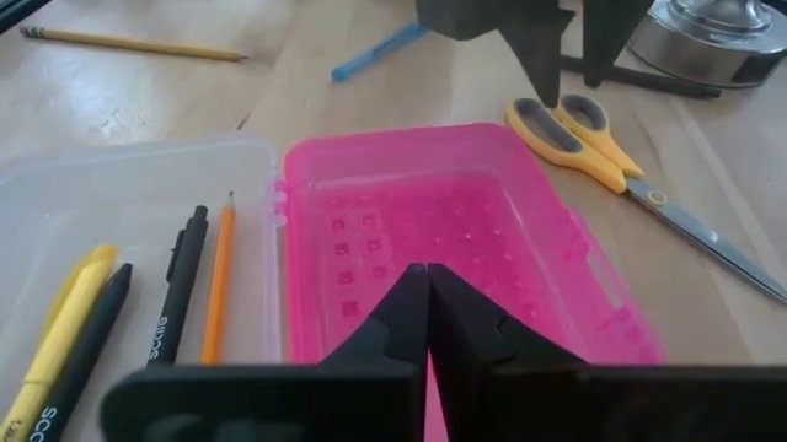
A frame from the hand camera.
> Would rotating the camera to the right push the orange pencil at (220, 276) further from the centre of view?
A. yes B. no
A
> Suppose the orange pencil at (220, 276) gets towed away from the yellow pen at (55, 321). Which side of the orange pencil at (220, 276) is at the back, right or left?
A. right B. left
B
